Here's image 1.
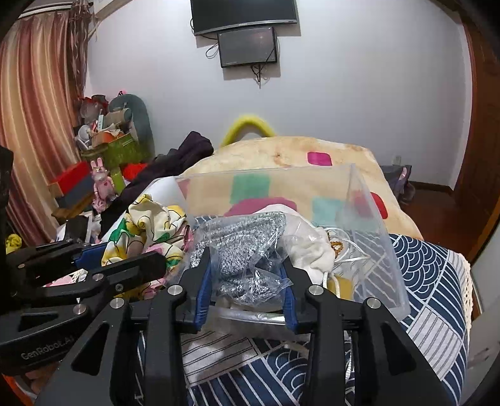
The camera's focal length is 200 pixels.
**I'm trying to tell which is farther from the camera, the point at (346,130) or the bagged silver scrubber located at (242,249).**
point at (346,130)

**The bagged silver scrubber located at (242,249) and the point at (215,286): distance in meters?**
0.03

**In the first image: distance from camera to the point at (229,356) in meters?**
0.12

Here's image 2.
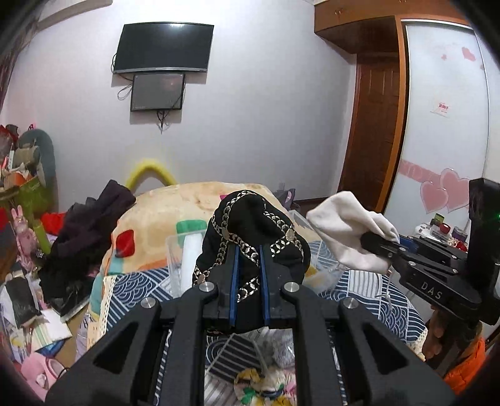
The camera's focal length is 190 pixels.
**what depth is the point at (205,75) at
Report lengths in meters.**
1.23

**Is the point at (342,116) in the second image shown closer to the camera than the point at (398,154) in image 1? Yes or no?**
No.

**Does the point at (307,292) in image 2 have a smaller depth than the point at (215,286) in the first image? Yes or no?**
Yes.

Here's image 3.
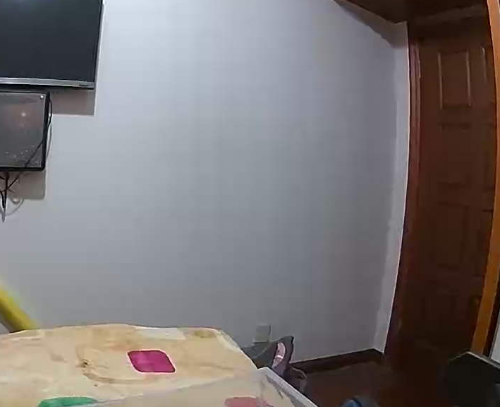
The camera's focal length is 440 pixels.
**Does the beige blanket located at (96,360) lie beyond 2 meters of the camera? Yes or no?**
No.

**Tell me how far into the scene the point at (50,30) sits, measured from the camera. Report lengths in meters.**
1.37

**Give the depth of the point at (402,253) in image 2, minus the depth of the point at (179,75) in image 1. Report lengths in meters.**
-1.12

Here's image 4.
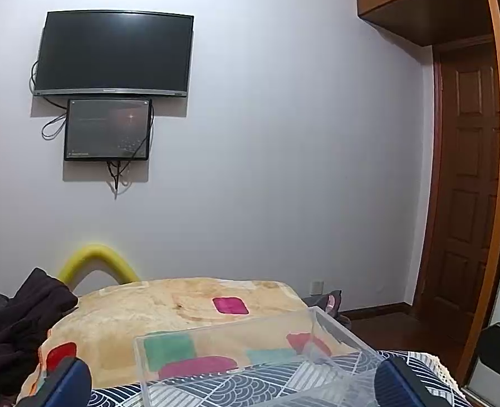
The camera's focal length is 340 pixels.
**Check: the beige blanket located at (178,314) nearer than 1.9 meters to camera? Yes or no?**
Yes.

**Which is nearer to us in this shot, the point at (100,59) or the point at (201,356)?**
point at (201,356)

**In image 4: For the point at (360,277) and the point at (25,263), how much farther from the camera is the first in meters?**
0.78

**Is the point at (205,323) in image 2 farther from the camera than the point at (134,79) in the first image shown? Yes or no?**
No.

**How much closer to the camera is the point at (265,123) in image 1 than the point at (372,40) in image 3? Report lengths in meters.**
0.92

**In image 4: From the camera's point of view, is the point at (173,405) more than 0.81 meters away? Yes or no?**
No.

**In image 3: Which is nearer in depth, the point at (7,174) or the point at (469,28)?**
point at (7,174)

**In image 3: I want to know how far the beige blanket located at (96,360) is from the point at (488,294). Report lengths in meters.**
1.20

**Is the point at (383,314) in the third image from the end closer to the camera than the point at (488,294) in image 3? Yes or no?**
Yes.

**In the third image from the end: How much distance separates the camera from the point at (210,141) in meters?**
1.49

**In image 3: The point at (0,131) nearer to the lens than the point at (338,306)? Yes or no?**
Yes.

